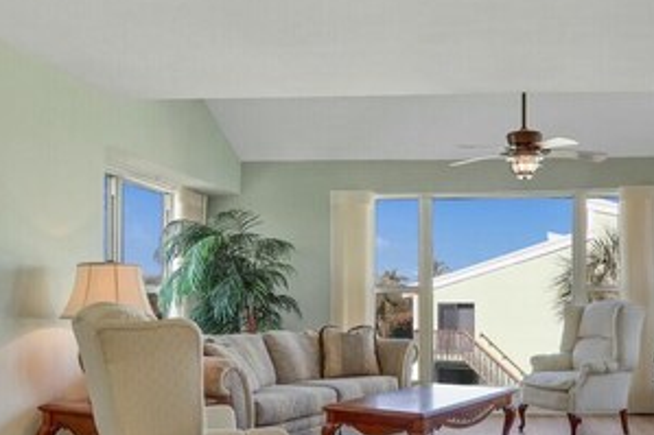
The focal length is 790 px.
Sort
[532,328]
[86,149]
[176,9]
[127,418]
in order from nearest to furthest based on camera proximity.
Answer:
[127,418]
[176,9]
[86,149]
[532,328]

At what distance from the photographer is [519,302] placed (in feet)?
23.8

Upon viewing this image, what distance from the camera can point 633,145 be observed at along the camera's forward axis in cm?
684

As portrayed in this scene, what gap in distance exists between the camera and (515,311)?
23.8ft

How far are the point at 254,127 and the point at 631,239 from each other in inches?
139

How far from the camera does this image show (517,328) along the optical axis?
23.8ft

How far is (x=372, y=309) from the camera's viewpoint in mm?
7361

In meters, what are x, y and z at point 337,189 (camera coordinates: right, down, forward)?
(0.12, -0.26, 7.53)

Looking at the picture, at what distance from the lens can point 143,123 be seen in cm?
576

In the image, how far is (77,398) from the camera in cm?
444

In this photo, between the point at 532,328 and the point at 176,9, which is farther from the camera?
the point at 532,328

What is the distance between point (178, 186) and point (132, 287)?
8.97 feet

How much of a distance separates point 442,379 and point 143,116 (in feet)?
12.0

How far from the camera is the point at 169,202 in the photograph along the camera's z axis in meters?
6.99

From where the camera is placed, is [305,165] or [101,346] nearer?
[101,346]

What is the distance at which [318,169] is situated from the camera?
24.9 ft

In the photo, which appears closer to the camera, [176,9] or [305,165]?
[176,9]

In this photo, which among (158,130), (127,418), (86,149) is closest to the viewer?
(127,418)

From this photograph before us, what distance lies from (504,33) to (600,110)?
3.28 m

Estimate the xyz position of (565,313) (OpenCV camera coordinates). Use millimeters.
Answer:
(2025, 818, 6493)

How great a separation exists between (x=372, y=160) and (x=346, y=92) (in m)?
2.79

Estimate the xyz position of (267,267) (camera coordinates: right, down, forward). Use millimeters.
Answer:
(-470, 424, 6734)

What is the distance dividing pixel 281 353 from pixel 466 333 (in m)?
2.18
